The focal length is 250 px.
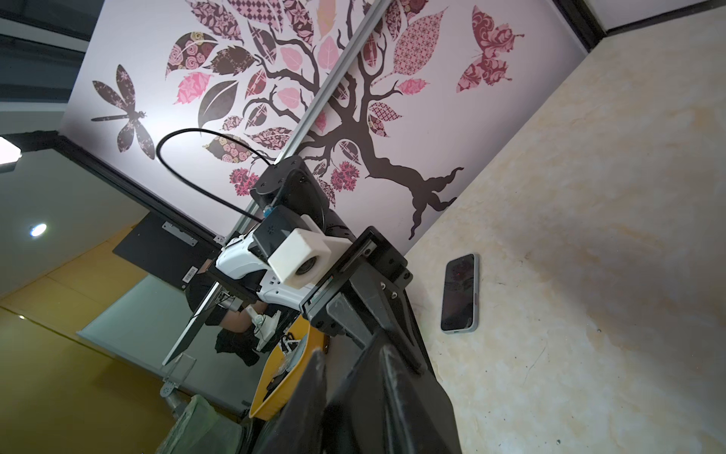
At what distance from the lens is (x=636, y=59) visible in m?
0.470

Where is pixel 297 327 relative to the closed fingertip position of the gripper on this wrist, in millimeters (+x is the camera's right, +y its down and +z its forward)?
(-215, 359, 904)

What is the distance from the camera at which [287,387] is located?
30.41 inches

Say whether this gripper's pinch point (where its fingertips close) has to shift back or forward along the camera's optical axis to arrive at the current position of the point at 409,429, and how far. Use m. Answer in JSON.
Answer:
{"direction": "back", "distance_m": 0.035}

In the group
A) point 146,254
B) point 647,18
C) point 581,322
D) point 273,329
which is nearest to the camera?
point 581,322

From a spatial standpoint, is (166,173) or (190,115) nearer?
(190,115)

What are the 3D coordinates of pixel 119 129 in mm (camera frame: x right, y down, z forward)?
(-617, -212, 674)

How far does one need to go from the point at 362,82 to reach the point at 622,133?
20.40 inches

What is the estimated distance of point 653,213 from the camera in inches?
12.54

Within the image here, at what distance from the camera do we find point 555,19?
622 mm

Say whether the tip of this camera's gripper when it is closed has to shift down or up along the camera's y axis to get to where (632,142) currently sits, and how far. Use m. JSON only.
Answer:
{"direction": "up", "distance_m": 0.156}

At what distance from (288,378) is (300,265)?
2.443 ft

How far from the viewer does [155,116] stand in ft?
2.184

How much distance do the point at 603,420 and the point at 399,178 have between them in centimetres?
58.4

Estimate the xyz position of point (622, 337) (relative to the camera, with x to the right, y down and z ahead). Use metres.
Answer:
(0.298, 0.125, 0.279)

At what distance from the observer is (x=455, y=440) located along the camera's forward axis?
15.3 centimetres

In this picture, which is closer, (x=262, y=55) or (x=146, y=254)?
(x=262, y=55)

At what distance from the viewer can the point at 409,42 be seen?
2.061 feet

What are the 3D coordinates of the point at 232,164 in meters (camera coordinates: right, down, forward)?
(-0.335, -0.134, 0.712)

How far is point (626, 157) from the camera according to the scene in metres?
0.385

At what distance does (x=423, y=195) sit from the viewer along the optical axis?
0.766 metres

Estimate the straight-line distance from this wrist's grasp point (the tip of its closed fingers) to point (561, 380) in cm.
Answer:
34.9

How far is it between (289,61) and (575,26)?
0.701 m

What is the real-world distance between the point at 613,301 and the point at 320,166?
628 millimetres

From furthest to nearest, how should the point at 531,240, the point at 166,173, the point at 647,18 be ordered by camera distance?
the point at 166,173, the point at 647,18, the point at 531,240

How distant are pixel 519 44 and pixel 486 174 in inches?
12.42

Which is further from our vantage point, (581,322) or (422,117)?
(422,117)
